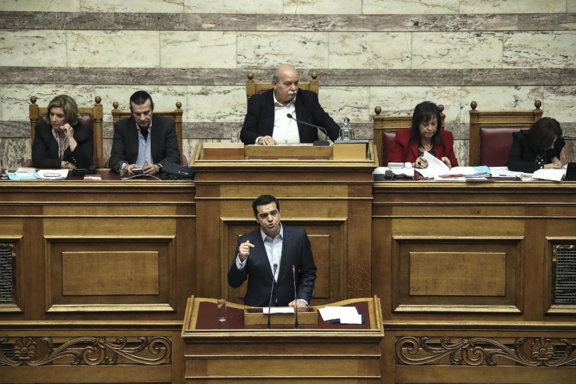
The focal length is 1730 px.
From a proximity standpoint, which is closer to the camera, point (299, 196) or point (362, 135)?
point (299, 196)

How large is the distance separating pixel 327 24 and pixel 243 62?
2.73ft

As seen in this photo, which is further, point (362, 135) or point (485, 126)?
point (362, 135)

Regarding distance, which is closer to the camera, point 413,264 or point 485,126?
point 413,264

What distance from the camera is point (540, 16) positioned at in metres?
15.4

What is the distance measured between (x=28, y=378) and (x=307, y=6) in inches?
249

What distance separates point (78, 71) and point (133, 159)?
412 centimetres

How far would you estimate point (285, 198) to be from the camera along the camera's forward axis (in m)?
9.72

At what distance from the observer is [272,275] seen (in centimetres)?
914

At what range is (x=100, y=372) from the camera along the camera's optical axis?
9.94m

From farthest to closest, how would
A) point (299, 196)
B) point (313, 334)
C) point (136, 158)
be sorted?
point (136, 158), point (299, 196), point (313, 334)

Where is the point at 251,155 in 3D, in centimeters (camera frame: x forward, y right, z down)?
(998, -21, -21)

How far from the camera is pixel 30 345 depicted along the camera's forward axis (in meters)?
9.95

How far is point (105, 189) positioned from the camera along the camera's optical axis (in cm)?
987

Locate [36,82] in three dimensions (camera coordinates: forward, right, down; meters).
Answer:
(15.61, -2.26, -0.99)

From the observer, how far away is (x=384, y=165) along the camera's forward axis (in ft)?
39.8

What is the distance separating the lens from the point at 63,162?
11461 mm

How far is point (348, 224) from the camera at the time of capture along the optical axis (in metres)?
9.73

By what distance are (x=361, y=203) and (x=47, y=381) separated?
2.08 meters

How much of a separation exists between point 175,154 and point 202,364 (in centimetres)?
359

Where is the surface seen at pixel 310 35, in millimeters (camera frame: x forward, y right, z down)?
(15469, 199, -1398)

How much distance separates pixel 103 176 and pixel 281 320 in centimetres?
256

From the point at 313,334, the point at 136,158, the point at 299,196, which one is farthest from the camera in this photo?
the point at 136,158
